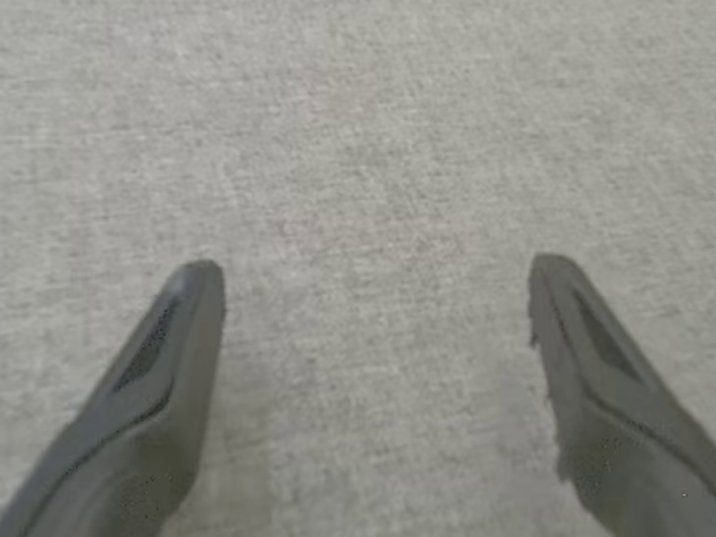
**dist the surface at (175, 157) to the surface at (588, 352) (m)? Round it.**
0.08 m or so.

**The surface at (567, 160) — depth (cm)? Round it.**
Approximately 15 cm.

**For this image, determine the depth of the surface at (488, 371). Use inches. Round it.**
It's 5 in away.

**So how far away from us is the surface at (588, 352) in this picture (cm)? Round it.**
8 cm from the camera.

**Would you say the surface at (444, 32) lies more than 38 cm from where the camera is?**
No.

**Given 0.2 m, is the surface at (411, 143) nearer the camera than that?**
Yes.

